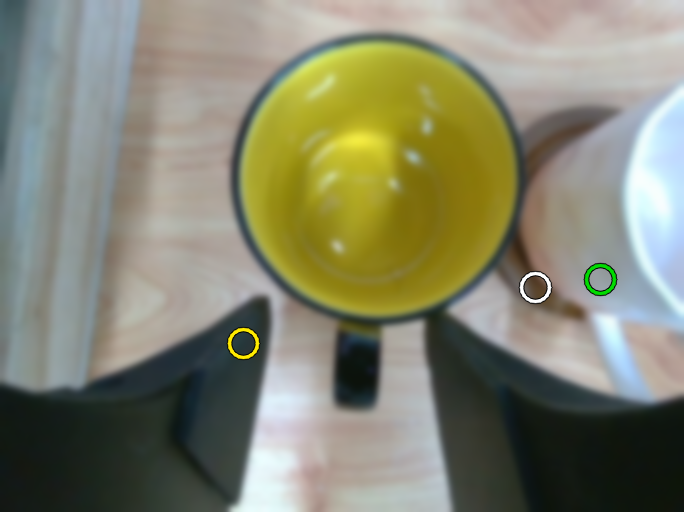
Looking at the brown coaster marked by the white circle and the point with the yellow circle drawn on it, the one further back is the brown coaster marked by the white circle.
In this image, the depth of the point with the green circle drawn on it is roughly 14.7 centimeters.
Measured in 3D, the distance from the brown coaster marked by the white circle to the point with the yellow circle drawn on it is 15.5 centimeters.
